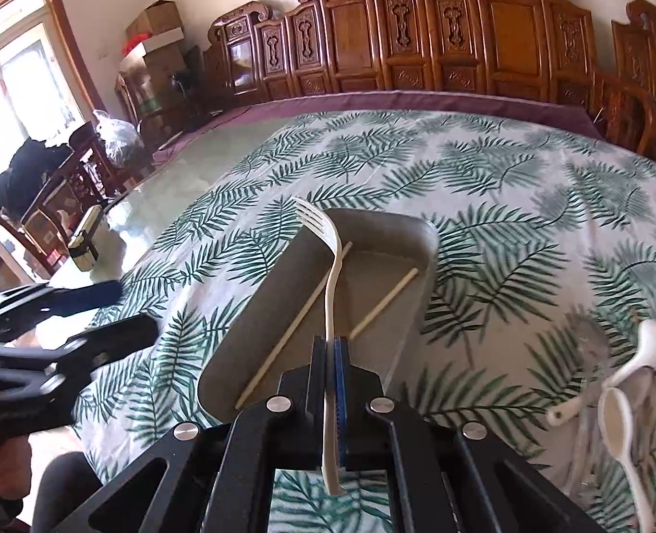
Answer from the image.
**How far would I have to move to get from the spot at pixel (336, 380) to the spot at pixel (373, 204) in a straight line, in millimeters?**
~291 millimeters.

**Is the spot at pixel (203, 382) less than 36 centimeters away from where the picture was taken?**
Yes.

